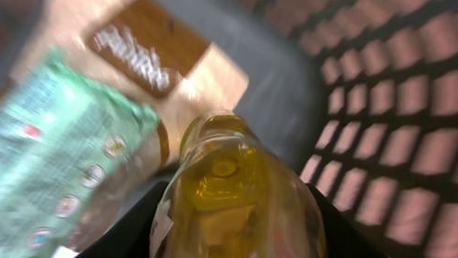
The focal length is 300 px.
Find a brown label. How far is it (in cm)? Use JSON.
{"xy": [148, 44], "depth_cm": 20.9}
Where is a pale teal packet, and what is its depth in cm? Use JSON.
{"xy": [66, 129], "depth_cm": 16.8}
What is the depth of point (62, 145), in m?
0.17
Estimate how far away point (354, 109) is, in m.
0.22
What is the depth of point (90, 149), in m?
0.17
